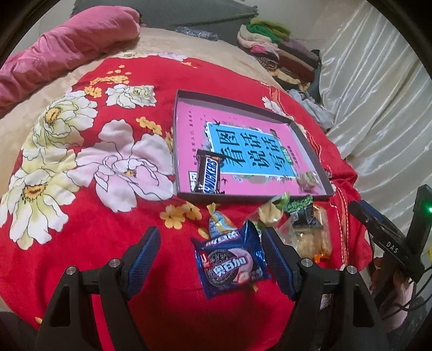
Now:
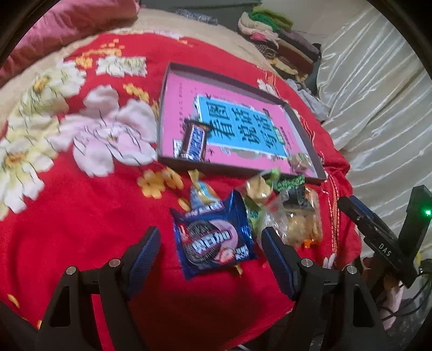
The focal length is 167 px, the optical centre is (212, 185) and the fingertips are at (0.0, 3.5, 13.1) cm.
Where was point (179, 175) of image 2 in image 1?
[198, 207]
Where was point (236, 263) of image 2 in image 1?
[251, 283]
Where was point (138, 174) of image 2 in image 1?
[160, 209]
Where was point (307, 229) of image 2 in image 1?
[316, 246]
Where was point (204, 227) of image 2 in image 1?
[224, 255]
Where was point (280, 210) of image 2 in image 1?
[291, 231]
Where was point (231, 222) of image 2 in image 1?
[247, 249]
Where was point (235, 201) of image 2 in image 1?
[249, 229]
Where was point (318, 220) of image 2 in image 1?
[327, 236]
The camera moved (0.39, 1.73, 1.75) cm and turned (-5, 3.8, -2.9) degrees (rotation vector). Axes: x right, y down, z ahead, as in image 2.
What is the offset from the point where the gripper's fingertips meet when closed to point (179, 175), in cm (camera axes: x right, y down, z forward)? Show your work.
In image 1: (198, 207)
Lens distortion: too large to triangulate
Depth by eye: about 16.1 cm
Right of the camera = (x - centre x) * depth / focal length = (179 - 212) * 16.1 / 167 = -3.2 cm
Down from the camera = (y - centre y) * depth / focal length = (175 - 185) * 16.1 / 167 = -1.0 cm
From the fingertips = (right, down, depth) - fingertips = (-3.2, -1.0, 16.1) - (0.0, 3.5, 13.1) = (-3.2, -4.5, 3.0) cm
Between the fingers? no
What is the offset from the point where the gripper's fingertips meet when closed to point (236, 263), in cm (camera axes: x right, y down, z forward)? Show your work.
In image 1: (251, 283)
Lens distortion: too large to triangulate
Depth by eye: about 13.0 cm
Right of the camera: about 2.0 cm
Down from the camera: about 6.6 cm
From the fingertips = (right, down, depth) - fingertips = (2.0, 6.6, 13.0) - (0.0, 3.5, 13.1) = (2.0, 3.1, -0.1) cm
Between the fingers? no
